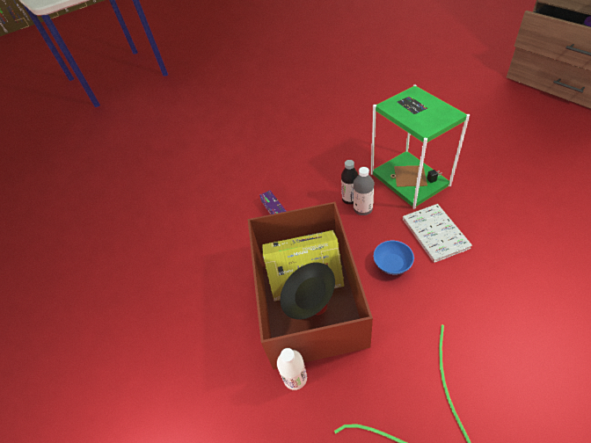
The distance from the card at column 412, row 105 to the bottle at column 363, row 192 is 0.31 m.
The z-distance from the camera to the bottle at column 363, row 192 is 1.22 m.
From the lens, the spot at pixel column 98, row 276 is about 1.27 m away.
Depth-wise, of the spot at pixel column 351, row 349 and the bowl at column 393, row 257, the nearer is the spot at pixel column 351, row 349.
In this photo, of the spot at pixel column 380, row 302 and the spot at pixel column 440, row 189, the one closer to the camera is the spot at pixel column 380, row 302.
